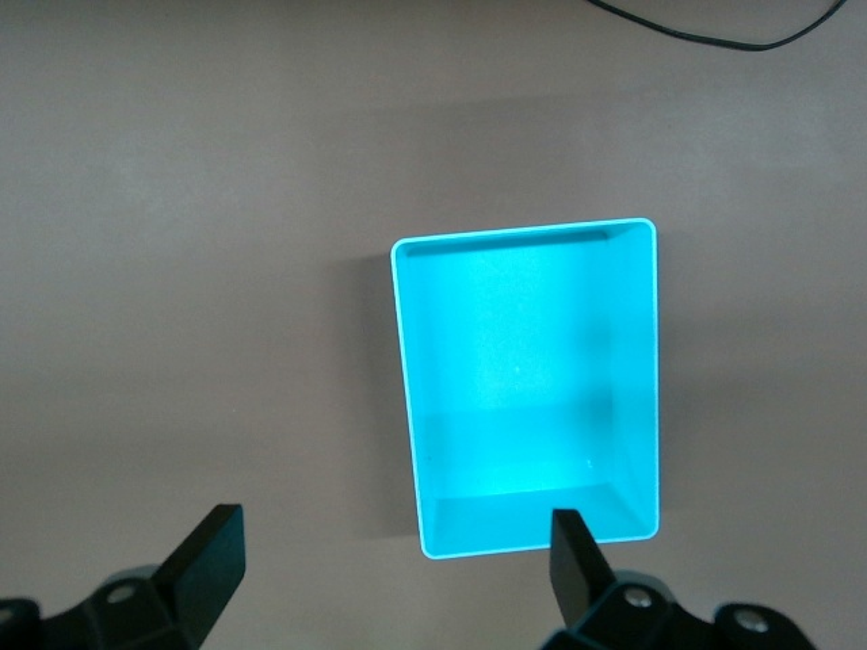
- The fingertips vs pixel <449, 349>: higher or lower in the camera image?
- lower
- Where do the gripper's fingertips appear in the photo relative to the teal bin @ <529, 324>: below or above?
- below
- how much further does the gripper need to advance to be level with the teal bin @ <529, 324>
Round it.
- around 43 centimeters
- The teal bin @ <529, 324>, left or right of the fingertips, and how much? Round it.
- right by 12 centimeters
